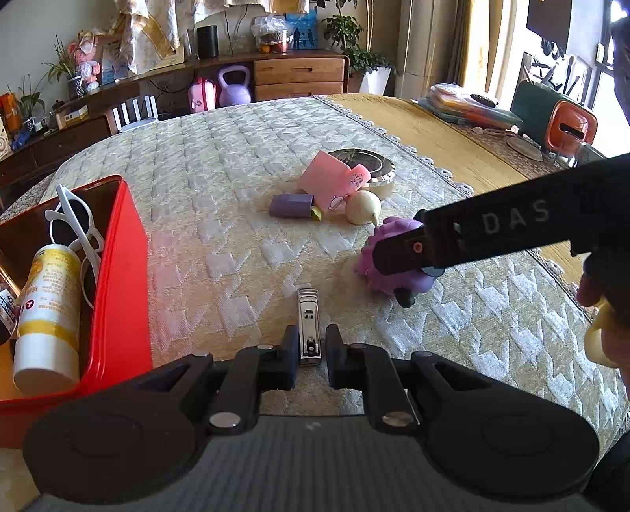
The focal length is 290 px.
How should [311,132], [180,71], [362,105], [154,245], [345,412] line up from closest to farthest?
[345,412] < [154,245] < [311,132] < [362,105] < [180,71]

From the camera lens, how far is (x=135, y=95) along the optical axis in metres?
1.260

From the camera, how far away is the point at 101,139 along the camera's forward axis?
1237 mm

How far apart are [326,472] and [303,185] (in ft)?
0.830

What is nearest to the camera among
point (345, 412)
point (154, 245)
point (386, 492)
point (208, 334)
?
point (386, 492)

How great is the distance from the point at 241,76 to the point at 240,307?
62.30 inches

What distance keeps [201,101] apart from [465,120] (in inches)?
52.75

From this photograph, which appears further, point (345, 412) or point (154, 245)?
point (154, 245)

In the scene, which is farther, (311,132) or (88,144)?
(88,144)

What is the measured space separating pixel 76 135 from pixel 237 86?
3.154 feet

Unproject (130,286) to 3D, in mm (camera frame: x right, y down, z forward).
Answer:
(-110, 14, 155)

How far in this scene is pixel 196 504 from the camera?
0.035 m

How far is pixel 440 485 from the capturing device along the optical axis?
3.9 centimetres

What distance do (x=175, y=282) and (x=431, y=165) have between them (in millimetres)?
318

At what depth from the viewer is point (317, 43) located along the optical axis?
4.843 ft

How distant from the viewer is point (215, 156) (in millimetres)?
339

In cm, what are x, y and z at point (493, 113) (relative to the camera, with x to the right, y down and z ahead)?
(38.0, -31.4, 47.6)

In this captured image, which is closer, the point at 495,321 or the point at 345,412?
the point at 345,412

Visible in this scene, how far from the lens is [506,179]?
33.9 cm

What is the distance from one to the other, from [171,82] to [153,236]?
177.6 cm

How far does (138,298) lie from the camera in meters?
0.165

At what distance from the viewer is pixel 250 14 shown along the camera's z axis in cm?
126.7

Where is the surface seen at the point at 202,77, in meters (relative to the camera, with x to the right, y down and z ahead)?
(-0.601, -1.010, 1.303)
